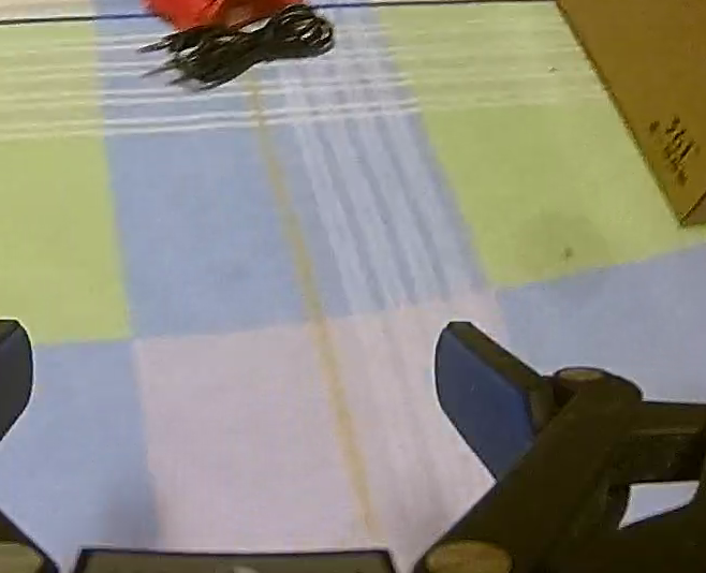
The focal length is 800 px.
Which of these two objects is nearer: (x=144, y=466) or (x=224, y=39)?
(x=144, y=466)

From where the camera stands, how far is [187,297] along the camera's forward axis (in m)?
0.295

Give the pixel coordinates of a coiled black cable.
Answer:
[245,48]

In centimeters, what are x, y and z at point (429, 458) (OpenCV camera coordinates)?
(2.8, 6.2, 28.5)

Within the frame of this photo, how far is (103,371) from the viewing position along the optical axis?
0.273m

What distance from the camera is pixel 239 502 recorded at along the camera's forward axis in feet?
0.859

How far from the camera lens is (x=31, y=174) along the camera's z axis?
305 mm

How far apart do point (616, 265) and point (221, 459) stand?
0.193 metres

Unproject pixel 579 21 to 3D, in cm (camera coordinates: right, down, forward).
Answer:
(12.9, -14.0, 41.5)

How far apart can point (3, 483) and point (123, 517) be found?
42mm

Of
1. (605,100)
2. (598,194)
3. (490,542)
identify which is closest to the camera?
(490,542)

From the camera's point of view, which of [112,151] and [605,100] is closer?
[112,151]

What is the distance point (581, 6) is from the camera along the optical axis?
412 mm

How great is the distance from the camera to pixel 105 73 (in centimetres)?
33.9

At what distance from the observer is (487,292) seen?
1.070 ft

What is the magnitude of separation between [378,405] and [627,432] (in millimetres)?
204

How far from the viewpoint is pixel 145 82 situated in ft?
1.120

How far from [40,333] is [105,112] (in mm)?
108
